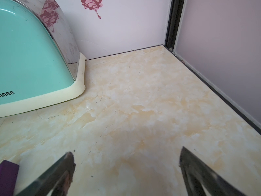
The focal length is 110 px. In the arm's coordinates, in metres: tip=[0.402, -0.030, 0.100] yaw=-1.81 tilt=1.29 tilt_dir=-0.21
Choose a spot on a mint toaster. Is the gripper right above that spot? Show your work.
Mint toaster: pixel (16, 59)
Spot straight below the gripper: (133, 183)
Offset right in the image ≈ -0.186 m
Offset up in the image ≈ 0.136 m
Image right, in the arm's axes = (cos(yaw), sin(yaw)) = (cos(-1.81), sin(-1.81)) = (-0.237, -0.972)
Image up, in the arm's axes = (-sin(yaw), cos(yaw)) = (0.972, -0.237)
Move = offset right × image right + offset up × image up = -0.186 × (-0.237, -0.972) + 0.136 × (0.972, -0.237) = (0.176, 0.149) m
Target = tip + move = (0.402, -0.030) + (0.176, 0.149) = (0.578, 0.119) m
Distance to move = √(0.176² + 0.149²) = 0.231 m
Lined up (within 0.02 m)? 0.231 ≥ 0.02, so no
